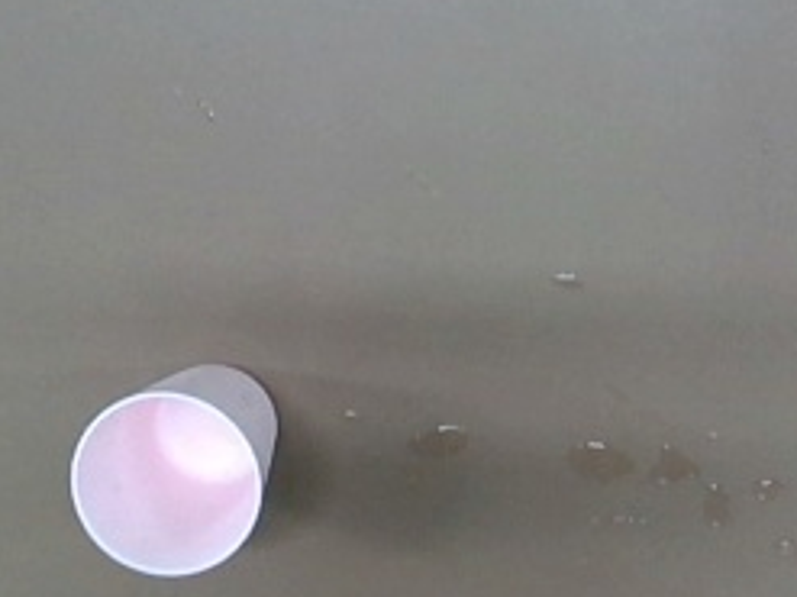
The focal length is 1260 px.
the pink cup span across	3.3 inches
the pink cup depth (from camera)	22.1 inches
